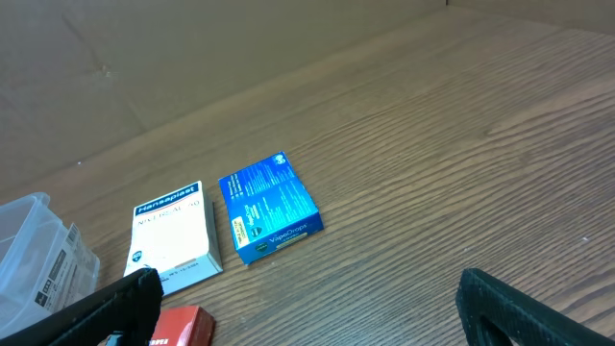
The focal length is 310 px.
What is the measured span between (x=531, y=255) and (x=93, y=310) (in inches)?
10.86

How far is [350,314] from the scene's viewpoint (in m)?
0.237

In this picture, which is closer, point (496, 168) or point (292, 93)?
point (496, 168)

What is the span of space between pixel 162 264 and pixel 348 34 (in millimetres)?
537

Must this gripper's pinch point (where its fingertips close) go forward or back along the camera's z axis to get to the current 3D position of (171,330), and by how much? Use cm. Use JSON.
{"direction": "forward", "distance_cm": 13.8}

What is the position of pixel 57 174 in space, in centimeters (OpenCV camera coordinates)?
(-45.0, 0.5, 56.1)

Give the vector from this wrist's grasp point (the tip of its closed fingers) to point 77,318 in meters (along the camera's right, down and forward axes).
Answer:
(-0.047, -0.005, -0.031)

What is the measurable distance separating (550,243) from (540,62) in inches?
11.72

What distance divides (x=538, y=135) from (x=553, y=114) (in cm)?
4.0

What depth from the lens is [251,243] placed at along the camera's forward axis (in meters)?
0.280

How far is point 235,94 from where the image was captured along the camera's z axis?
1.994ft

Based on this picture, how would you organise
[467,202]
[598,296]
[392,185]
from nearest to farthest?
1. [598,296]
2. [467,202]
3. [392,185]

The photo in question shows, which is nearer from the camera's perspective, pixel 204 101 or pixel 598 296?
pixel 598 296

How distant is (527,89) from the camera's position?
0.381 meters

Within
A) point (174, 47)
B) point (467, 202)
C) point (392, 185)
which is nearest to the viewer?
point (467, 202)

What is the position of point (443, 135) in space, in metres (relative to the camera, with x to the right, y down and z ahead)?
(0.161, -0.041, 0.360)

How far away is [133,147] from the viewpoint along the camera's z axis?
0.556 metres

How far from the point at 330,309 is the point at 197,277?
0.423 ft

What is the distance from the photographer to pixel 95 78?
514mm

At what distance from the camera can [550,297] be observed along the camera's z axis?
0.688 ft

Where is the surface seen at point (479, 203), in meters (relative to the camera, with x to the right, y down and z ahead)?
(0.157, 0.028, 0.280)

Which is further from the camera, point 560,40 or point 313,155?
point 560,40

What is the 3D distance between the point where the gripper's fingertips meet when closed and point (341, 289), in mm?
173

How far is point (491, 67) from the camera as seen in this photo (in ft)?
1.439

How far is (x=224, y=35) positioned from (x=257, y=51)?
0.210 ft

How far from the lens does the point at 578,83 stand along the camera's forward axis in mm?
364

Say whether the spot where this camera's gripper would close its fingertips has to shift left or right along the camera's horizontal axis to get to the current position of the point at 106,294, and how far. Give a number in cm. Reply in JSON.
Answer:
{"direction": "left", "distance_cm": 4.7}
